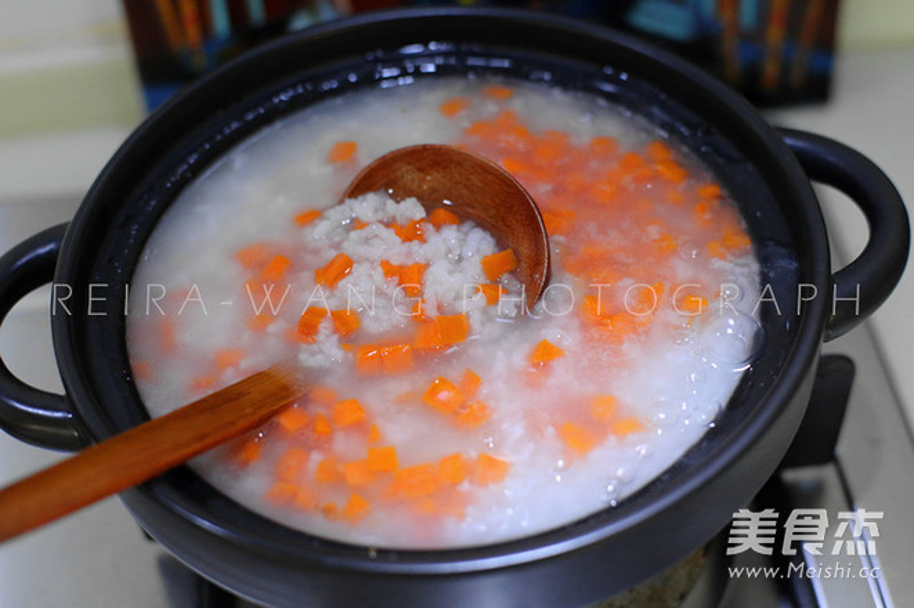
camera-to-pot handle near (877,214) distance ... 0.504 metres
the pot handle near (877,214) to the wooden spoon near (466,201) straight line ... 0.134 metres
